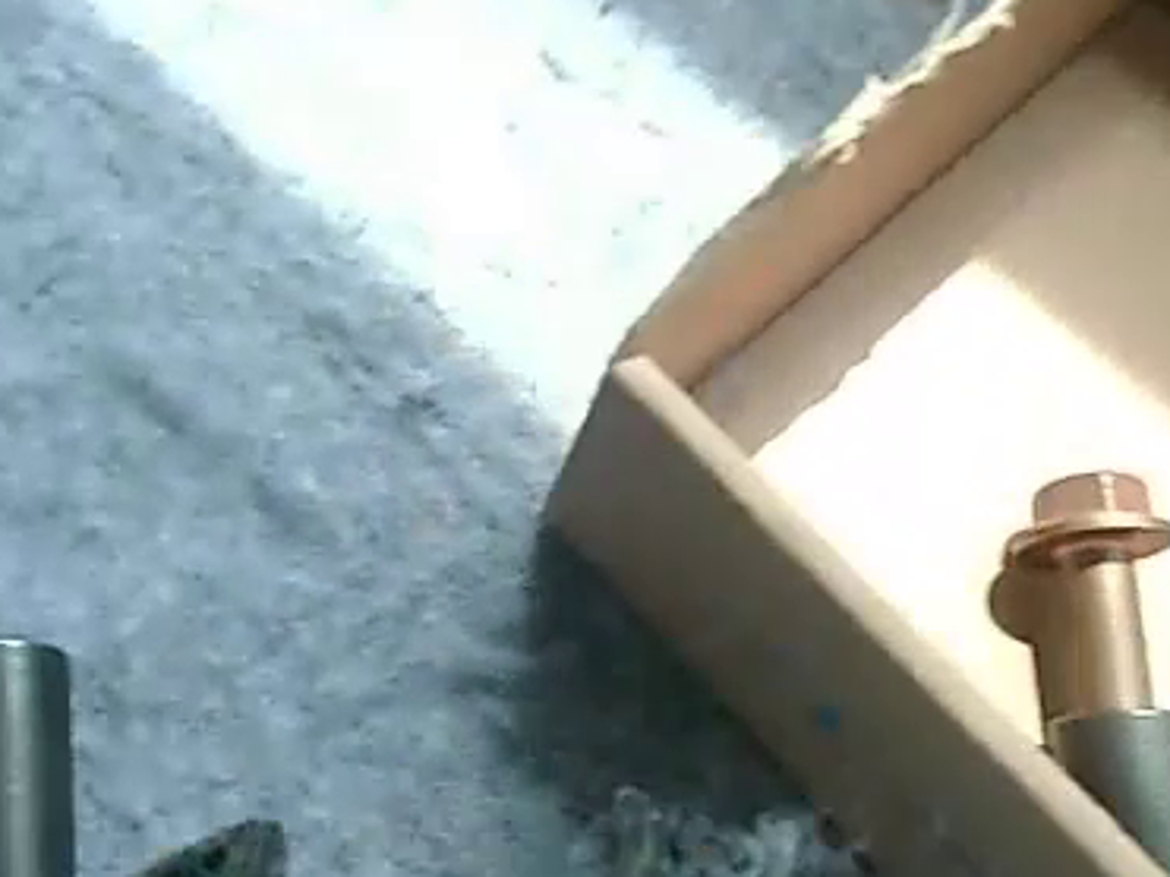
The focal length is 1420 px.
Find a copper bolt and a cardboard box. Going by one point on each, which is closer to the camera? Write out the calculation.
Copper bolt: at (1092, 528), depth ≈ 19.3 cm
Cardboard box: at (1070, 247), depth ≈ 22.9 cm
Compare the depths: 19.3 < 22.9
Answer: copper bolt
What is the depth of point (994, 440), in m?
0.218
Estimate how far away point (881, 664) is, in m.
0.156
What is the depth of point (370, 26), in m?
0.233
